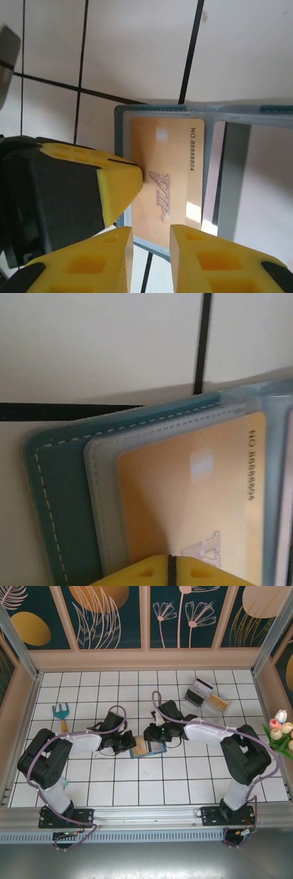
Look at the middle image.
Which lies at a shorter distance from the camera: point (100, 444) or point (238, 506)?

point (100, 444)

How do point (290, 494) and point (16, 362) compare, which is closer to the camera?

point (16, 362)

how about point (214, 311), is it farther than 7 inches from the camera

no

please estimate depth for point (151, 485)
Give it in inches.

3.4 inches

